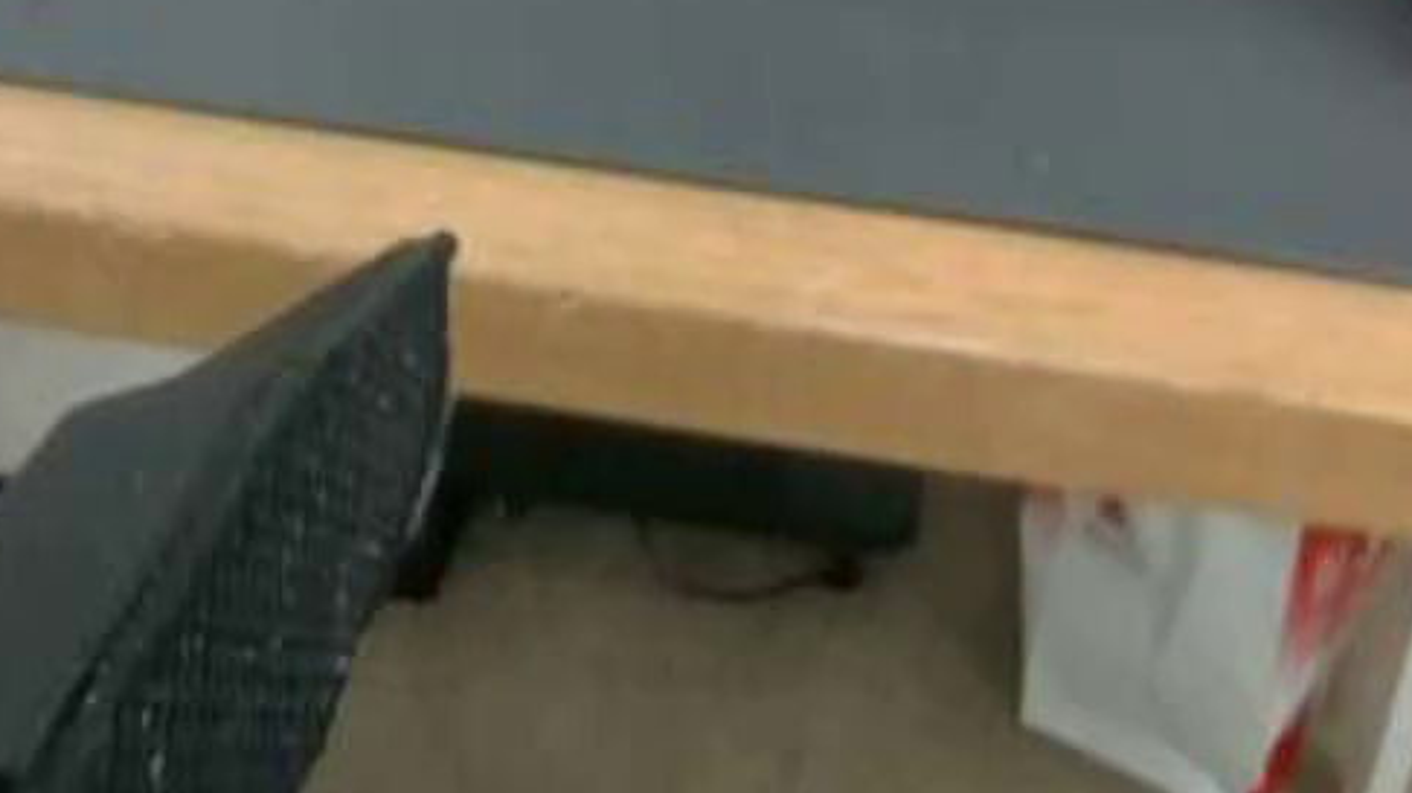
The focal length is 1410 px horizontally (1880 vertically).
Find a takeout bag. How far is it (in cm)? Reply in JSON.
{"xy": [1186, 625], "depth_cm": 111.8}
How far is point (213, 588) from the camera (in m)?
0.087
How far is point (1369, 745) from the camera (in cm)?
113.2
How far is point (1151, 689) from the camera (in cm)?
116.1
